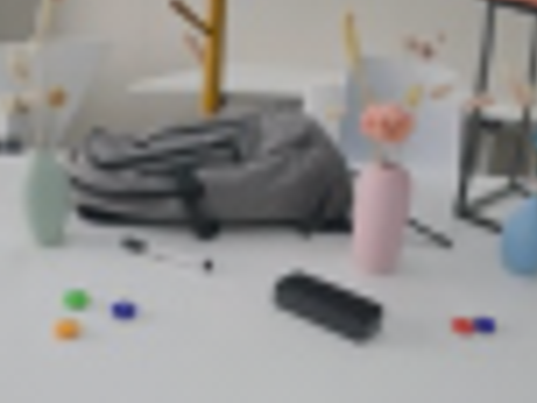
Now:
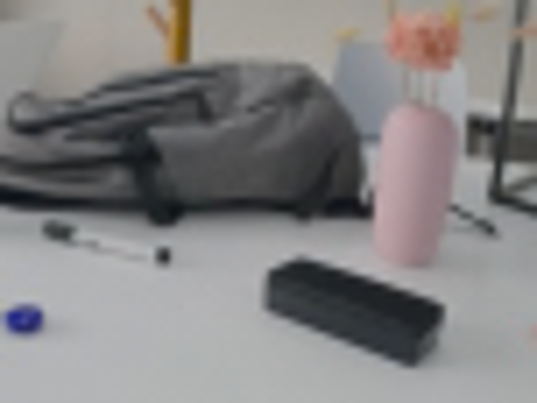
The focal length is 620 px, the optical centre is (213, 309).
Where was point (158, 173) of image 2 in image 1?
[203, 201]
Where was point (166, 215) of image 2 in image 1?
[208, 230]
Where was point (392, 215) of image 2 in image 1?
[365, 238]
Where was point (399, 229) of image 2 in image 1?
[369, 249]
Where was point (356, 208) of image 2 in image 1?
[344, 226]
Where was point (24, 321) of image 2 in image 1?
[124, 310]
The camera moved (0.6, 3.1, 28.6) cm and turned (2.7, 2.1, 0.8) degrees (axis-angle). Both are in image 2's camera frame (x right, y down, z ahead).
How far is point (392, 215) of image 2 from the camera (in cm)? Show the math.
Match in image 1: (365, 238)
Lens distortion: too large to triangulate
Depth ≈ 58.4 cm
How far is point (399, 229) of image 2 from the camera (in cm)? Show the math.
Match in image 1: (369, 249)
Lens distortion: too large to triangulate
Depth ≈ 58.2 cm
